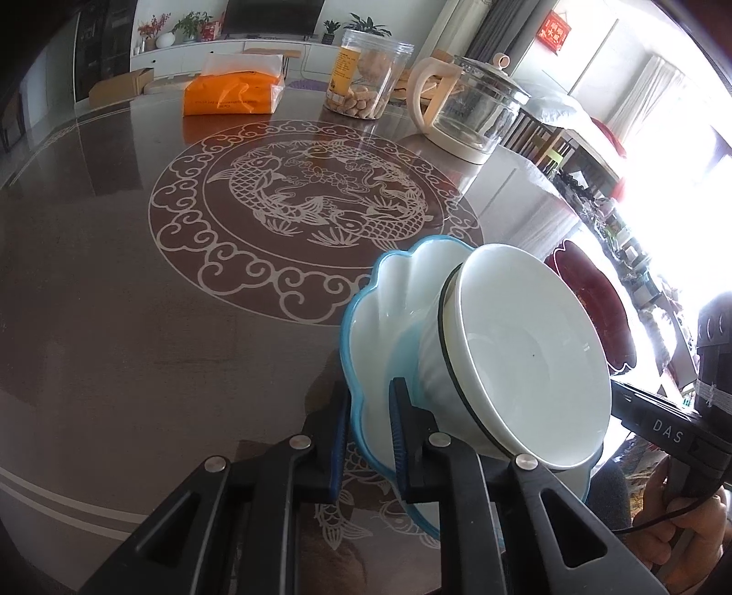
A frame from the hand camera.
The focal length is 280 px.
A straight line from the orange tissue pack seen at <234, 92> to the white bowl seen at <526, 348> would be 440 mm long.
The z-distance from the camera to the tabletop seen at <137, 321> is 134 mm.
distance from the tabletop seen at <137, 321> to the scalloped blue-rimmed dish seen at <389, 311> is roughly 156 mm
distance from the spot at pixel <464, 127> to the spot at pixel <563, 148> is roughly 2761 mm
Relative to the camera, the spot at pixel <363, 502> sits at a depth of 129 mm.
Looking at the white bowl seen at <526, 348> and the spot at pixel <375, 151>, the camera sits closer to the white bowl seen at <526, 348>.
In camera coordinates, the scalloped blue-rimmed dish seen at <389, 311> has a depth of 133 mm.
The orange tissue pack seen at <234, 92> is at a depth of 261 mm.
